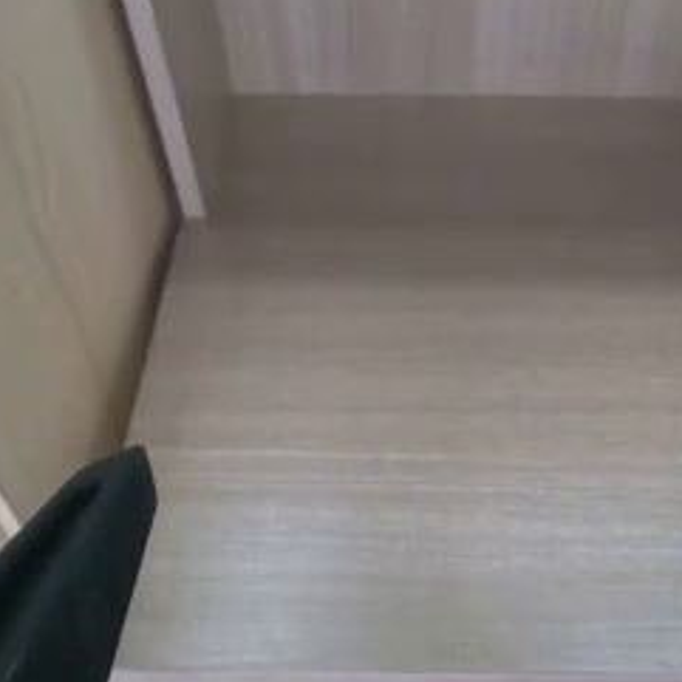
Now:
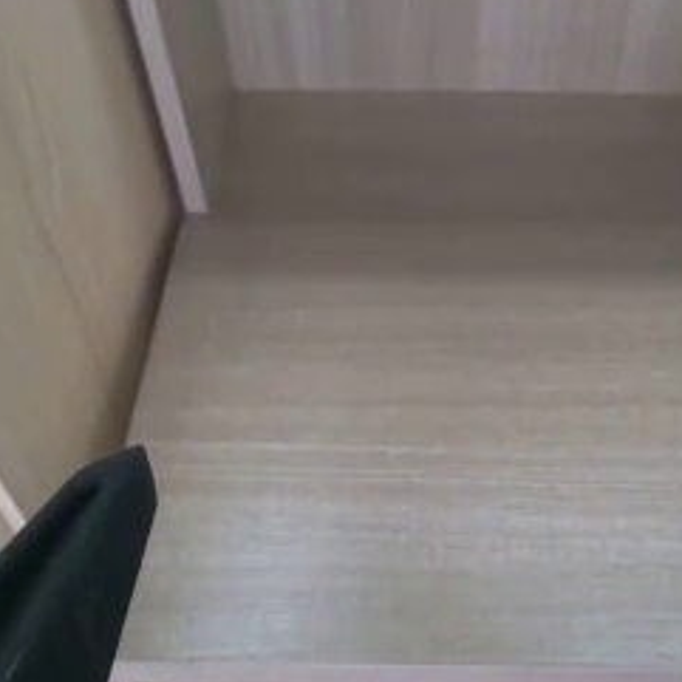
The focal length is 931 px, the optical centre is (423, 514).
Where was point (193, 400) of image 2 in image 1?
[191, 407]
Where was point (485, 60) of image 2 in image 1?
[483, 65]
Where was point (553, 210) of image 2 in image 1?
[552, 215]
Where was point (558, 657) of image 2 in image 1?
[558, 666]
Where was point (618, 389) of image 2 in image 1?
[617, 394]
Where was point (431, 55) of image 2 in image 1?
[429, 59]
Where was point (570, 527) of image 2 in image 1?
[569, 534]
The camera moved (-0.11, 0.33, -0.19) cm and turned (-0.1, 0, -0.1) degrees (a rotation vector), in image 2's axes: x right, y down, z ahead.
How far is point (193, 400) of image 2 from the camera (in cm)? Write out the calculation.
Match in image 1: (191, 407)
Lens distortion: small
Without the rotation = (191, 407) rotated by (0.1, 0, 0.1) degrees = (191, 405)
Shift in y = 405 - 400 = 5 px, too small to triangulate
Depth: about 52.9 cm
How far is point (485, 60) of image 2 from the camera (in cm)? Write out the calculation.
Match in image 1: (483, 65)
Lens distortion: small
Without the rotation = (483, 65) rotated by (0.1, 0, 0.1) degrees = (484, 63)
Shift in y = 63 - 60 = 3 px, too small to triangulate
Depth: about 67.9 cm
